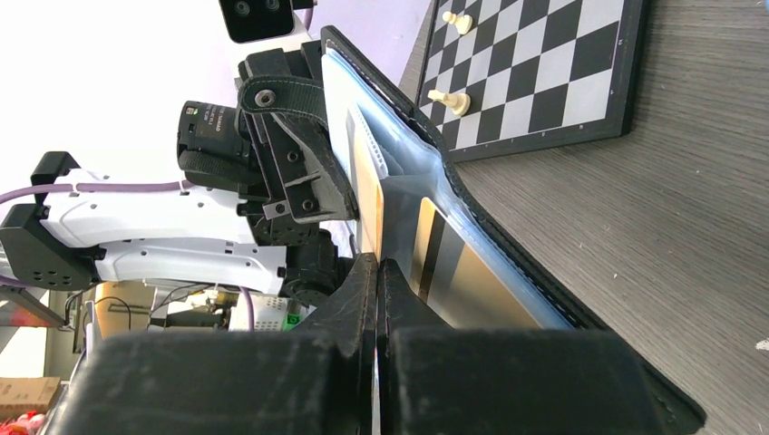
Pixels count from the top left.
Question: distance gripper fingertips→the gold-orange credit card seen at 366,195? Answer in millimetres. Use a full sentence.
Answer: From the fingertips, the distance to the gold-orange credit card seen at 366,195 comes to 26 mm.

